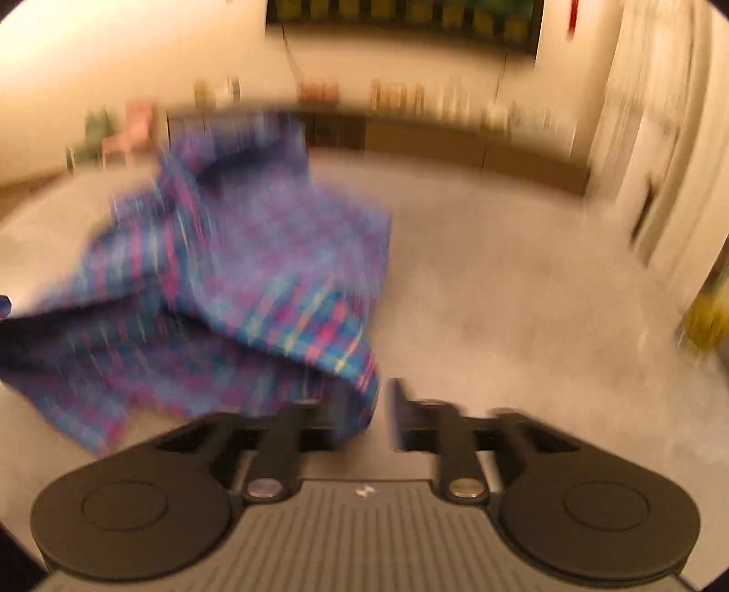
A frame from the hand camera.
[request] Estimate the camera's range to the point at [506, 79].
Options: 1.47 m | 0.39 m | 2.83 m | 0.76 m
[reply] 1.47 m
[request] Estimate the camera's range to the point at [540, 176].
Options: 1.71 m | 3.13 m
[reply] 1.71 m
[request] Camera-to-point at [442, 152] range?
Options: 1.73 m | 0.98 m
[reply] 1.73 m
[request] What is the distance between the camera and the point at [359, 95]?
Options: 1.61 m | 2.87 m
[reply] 1.61 m
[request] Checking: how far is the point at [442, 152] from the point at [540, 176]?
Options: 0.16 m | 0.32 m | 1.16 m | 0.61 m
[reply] 0.61 m
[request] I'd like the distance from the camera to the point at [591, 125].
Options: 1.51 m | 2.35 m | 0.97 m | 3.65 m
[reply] 1.51 m
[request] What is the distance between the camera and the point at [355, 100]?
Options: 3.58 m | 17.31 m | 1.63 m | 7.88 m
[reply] 1.63 m
